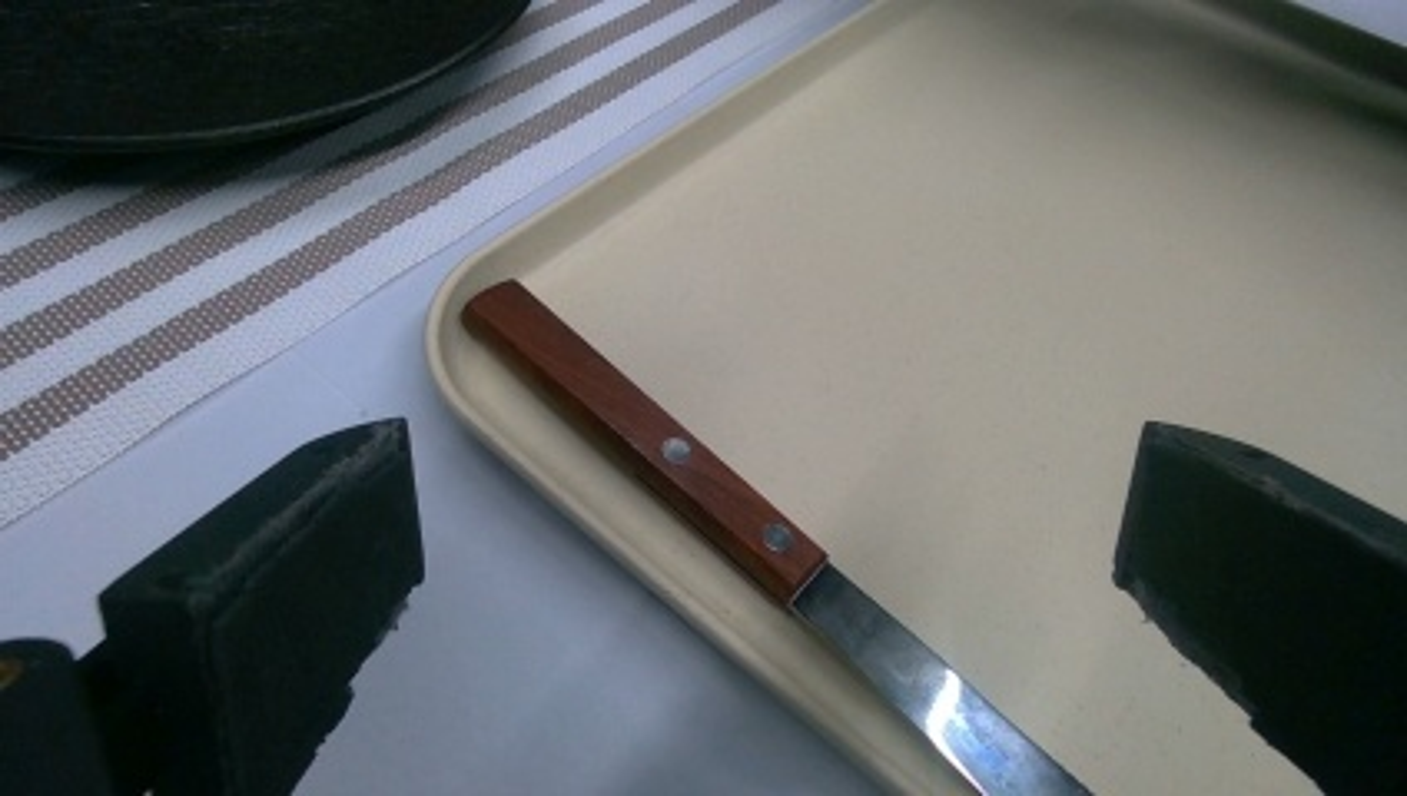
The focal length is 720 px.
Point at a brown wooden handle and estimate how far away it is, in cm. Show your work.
Pixel: (509, 320)
Endpoints: (625, 458), (664, 413)
Span in the image = √((664 - 625)² + (458 - 413)²) = 60 px
Real span ≈ 1.3 cm
Distance from the camera = focal length · real span / span in the image = 720 · 1.3 / 60 = 15.6 cm
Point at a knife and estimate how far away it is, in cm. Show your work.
Pixel: (993, 754)
Endpoints: (751, 576), (796, 527)
Span in the image = √((796 - 751)² + (576 - 527)²) = 67 px
Real span ≈ 1.3 cm
Distance from the camera = focal length · real span / span in the image = 720 · 1.3 / 67 = 14.0 cm
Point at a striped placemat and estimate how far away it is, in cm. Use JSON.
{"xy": [184, 257], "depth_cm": 18.0}
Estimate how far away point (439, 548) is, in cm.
14.6
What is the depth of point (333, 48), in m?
0.220
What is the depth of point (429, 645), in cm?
13.5
